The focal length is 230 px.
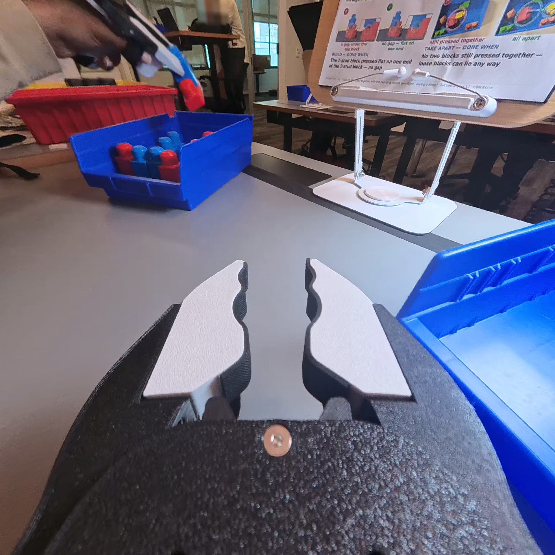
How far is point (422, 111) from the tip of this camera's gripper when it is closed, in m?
0.309

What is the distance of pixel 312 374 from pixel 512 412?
13.5 centimetres

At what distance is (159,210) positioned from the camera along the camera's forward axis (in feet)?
1.342

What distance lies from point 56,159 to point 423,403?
856 millimetres

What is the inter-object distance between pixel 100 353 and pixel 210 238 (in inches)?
7.63

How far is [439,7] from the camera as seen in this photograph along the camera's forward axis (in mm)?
268

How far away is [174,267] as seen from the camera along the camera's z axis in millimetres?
294

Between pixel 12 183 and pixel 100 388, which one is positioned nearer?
pixel 100 388

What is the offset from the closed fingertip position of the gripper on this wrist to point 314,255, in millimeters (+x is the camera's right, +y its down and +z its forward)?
(49, -22, 169)

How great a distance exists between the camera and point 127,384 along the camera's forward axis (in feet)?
0.211

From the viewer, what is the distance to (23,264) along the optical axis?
0.297 m

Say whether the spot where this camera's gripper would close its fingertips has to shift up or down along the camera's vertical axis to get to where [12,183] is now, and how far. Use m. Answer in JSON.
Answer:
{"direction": "up", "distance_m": 0.191}

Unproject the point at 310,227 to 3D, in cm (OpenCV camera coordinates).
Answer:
(5.2, -7.9, 36.6)

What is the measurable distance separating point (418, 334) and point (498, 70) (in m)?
0.307

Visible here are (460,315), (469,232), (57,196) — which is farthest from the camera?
(57,196)

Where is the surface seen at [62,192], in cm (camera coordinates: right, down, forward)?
(-42.5, -16.7, 46.1)

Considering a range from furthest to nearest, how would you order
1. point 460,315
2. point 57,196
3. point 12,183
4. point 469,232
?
point 12,183
point 57,196
point 469,232
point 460,315

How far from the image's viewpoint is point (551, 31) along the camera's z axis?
22.1 cm

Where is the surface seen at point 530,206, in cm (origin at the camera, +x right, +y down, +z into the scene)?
(210.9, -59.3, 193.9)

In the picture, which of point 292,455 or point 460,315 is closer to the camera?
point 292,455

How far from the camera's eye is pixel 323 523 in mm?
39

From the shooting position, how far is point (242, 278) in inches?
4.51

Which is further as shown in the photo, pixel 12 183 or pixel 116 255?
pixel 12 183

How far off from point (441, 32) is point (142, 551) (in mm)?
455

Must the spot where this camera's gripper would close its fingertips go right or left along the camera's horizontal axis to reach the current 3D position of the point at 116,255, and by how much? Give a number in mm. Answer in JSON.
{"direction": "left", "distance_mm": 215}

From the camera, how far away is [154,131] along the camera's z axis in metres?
0.521

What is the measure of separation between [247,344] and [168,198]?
15.21 inches
